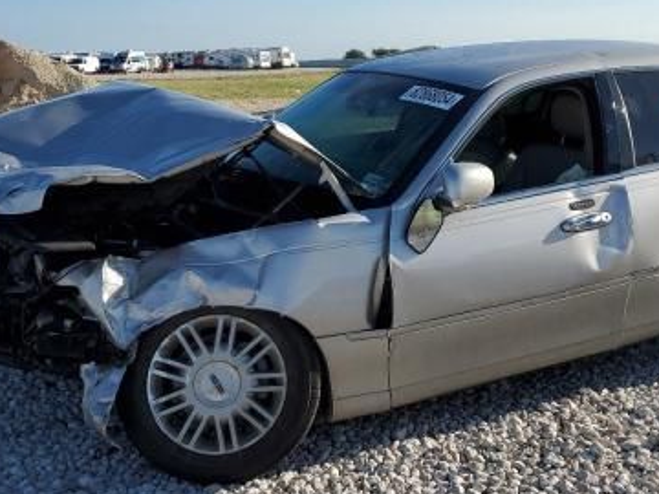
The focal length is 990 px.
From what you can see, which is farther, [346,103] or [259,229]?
[346,103]

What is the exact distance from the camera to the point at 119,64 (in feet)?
205

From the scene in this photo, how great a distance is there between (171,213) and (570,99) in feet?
6.55

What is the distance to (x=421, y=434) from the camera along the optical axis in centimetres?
437

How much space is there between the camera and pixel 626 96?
4.77m

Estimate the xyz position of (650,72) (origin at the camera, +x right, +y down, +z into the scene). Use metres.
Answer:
(1.61, -0.88, 4.88)

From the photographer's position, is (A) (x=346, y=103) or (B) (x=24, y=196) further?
(A) (x=346, y=103)

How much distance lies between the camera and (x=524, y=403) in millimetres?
4657

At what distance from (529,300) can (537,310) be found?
0.23 ft

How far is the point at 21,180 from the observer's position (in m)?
3.78

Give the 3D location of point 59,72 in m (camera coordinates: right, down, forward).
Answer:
(-8.10, -5.26, 30.30)

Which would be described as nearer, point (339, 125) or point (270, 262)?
point (270, 262)

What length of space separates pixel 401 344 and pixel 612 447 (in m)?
1.02

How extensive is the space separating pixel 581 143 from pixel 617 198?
342mm

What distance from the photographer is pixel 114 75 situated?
181ft

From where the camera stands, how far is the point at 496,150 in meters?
4.48

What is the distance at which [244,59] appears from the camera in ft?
240

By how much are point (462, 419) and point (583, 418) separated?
552mm

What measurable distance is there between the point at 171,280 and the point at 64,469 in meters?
0.97

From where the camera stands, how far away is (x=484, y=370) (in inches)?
171

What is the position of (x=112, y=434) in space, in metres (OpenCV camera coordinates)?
(-0.88, 0.76, 4.11)
